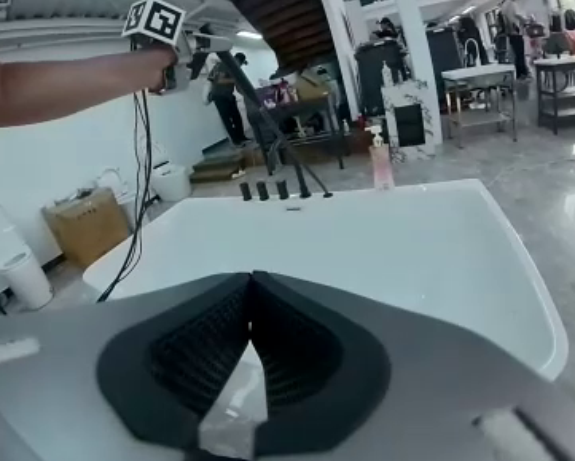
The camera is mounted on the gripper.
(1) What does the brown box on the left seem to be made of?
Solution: Cardboard
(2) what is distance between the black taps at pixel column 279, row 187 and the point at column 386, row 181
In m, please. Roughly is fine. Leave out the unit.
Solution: 0.5
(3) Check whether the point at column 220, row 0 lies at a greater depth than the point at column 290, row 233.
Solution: Yes
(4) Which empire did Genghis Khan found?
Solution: The Mongol Empire
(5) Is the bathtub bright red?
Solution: No, the bathtub is white.
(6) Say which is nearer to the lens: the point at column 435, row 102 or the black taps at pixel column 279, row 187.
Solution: black taps at pixel column 279, row 187
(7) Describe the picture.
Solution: A gripper with dark, ridged fingers is held over a white bathtub in a busy indoor space, with an arm holding another device on the left and people and tables in the background.
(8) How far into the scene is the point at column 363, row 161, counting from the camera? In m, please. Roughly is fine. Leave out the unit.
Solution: 2.7
